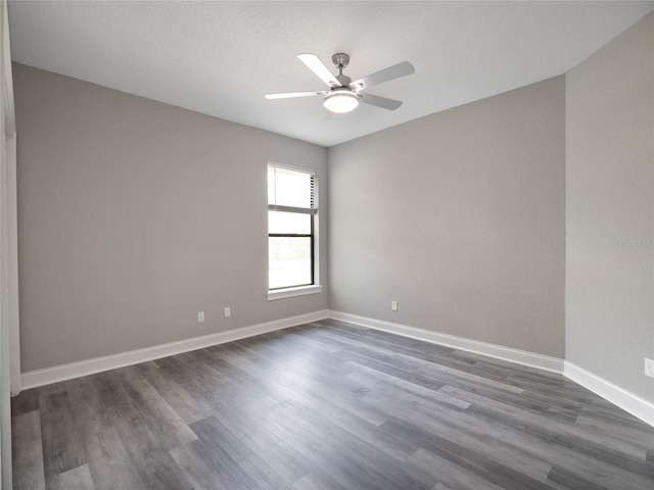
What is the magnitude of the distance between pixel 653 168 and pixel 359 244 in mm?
3159

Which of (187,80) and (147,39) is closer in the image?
(147,39)

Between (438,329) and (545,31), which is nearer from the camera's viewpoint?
(545,31)

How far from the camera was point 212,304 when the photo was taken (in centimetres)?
395

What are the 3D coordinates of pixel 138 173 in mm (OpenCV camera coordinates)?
(-1920, -734, 3391)

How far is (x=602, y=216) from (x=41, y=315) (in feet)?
15.4

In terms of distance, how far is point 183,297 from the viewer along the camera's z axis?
3709 millimetres

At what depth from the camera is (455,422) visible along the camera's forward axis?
2264mm

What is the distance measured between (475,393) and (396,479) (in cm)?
124

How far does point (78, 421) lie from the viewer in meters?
2.30

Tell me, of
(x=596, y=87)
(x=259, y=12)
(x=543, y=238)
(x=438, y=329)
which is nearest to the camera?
(x=259, y=12)

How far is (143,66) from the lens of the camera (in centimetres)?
284

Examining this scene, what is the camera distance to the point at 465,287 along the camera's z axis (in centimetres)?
371

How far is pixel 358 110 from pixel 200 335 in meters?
3.15

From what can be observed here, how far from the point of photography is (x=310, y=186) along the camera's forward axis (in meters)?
5.18

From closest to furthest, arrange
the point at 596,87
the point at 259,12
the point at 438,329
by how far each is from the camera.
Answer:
1. the point at 259,12
2. the point at 596,87
3. the point at 438,329

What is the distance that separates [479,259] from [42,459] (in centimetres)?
384

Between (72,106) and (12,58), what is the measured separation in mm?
475

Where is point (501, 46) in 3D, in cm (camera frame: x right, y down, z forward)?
(134, -153, 257)

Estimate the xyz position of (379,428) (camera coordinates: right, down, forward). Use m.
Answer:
(0.35, 1.21, 2.19)

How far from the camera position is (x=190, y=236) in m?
3.76

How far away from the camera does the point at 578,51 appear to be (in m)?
2.64
